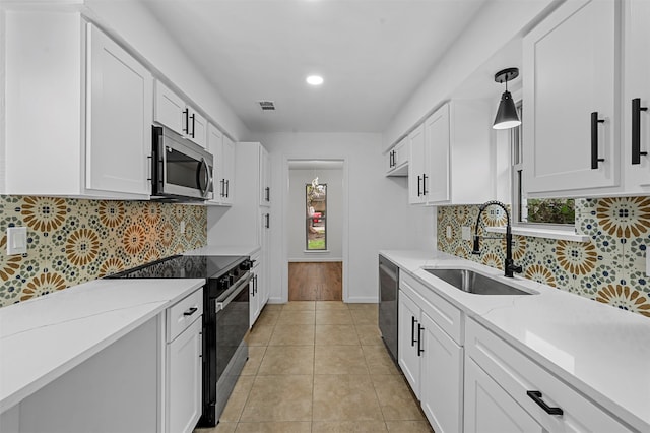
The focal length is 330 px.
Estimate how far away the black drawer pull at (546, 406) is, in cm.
94.4
